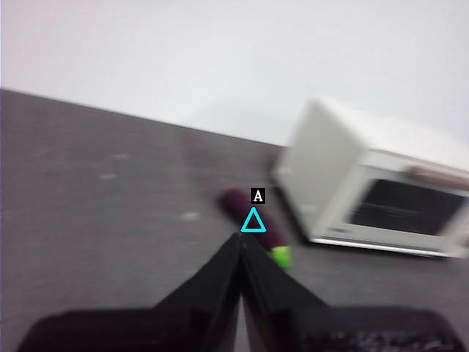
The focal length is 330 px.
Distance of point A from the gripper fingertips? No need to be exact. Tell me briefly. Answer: roughly 0.39 m
